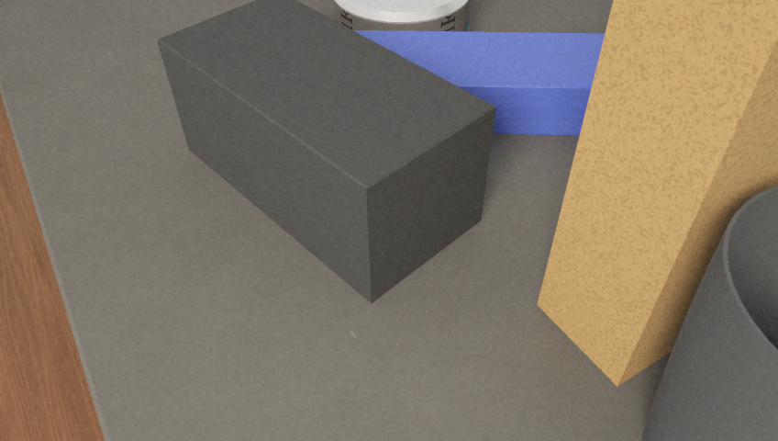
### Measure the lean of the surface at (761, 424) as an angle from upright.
approx. 2 deg

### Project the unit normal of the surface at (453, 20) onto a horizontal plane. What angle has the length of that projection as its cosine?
approx. 0 deg

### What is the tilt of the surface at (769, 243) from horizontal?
approx. 88 deg

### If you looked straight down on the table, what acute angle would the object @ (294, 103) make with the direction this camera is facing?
approx. 43 deg

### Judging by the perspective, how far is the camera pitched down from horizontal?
approx. 45 deg

